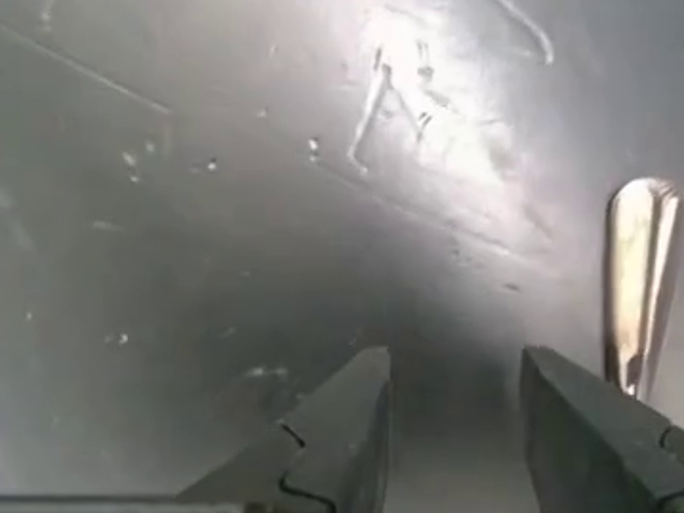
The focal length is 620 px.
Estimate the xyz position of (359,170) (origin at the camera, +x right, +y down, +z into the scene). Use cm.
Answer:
(0.4, -1.8, 12.9)

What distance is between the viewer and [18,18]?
0.134 meters

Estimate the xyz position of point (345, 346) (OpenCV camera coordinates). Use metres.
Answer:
(0.001, 0.019, 0.129)

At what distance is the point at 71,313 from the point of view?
0.133 meters

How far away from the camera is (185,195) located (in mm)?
131

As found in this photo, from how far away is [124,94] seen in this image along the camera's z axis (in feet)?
0.434

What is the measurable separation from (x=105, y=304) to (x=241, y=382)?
32 mm

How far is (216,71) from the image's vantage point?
0.430 ft

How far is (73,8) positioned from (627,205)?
12.2cm

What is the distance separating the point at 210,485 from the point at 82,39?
10.5 centimetres

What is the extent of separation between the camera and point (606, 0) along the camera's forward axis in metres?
0.126

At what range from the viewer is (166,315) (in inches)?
5.18

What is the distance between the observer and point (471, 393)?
127mm

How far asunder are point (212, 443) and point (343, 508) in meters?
0.071

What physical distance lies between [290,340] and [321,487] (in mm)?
68

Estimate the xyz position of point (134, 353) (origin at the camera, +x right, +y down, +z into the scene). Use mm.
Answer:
(-43, 20, 132)

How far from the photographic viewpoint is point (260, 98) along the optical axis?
131mm

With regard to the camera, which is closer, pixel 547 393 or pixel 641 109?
pixel 547 393

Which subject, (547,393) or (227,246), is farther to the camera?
(227,246)

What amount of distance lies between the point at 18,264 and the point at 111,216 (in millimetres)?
22
